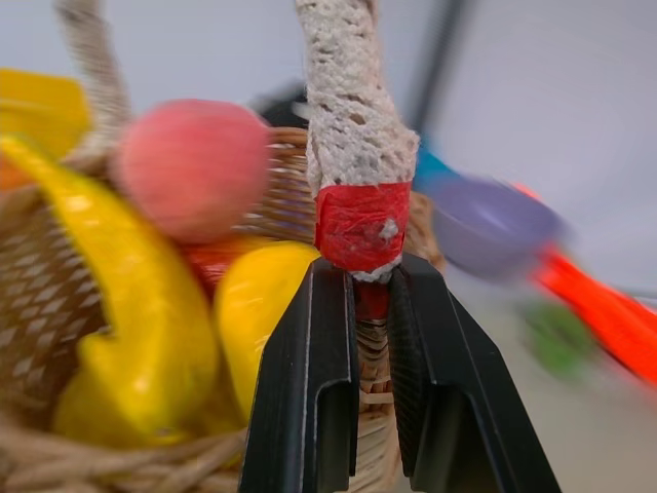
The estimated depth of the handle seen at (x=359, y=223) from the camera is 8 centimeters.
The distance between the lens and the point at (x=340, y=28) is 8 centimeters.
The estimated depth of the point at (x=411, y=157) from the camera is 8 centimeters.
The estimated depth of the point at (x=159, y=297) from the camera is 15 centimeters.
With the point at (x=452, y=331) set to zero depth, the point at (x=77, y=195) sits at 10 centimeters.
In this image, the depth of the point at (x=392, y=133) is roughly 8 centimeters.
Looking through the camera, the point at (x=373, y=21) is about 8 centimeters away.
